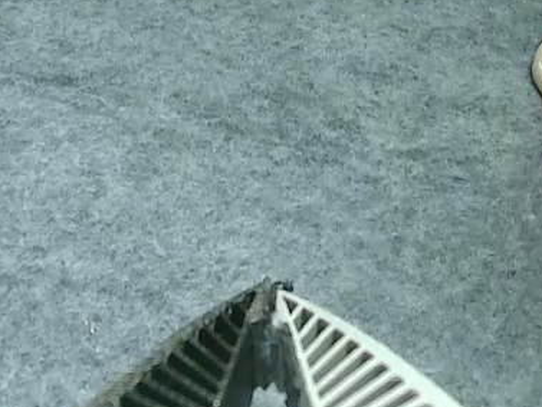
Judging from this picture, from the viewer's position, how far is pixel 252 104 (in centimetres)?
21.8

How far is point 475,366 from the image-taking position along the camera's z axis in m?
0.177

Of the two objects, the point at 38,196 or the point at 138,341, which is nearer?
the point at 138,341

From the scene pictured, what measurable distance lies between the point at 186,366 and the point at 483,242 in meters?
0.120

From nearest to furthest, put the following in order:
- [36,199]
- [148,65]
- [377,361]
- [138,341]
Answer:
[377,361]
[138,341]
[36,199]
[148,65]

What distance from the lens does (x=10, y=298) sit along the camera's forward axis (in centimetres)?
18.9

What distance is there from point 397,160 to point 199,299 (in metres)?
0.077

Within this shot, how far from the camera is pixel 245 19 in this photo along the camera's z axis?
0.776ft

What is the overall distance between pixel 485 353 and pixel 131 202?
4.46 inches

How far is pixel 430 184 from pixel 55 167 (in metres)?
0.118

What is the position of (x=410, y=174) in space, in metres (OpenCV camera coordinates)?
(0.044, -0.009, 0.205)

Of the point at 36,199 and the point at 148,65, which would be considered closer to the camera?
the point at 36,199

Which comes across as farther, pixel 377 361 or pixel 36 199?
pixel 36 199

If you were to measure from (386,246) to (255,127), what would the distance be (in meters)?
0.059

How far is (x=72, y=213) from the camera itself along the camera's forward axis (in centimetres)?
20.1

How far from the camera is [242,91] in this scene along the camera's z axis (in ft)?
0.725

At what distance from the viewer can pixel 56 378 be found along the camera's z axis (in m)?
0.178

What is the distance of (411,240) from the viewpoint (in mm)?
194

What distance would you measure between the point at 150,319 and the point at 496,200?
111 mm

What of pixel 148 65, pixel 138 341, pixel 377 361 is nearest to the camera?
pixel 377 361

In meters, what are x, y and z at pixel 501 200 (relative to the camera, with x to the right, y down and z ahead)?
(0.072, -0.001, 0.200)

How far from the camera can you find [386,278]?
0.189 metres

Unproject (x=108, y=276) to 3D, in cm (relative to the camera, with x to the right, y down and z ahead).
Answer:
(-4.7, 2.1, 19.1)
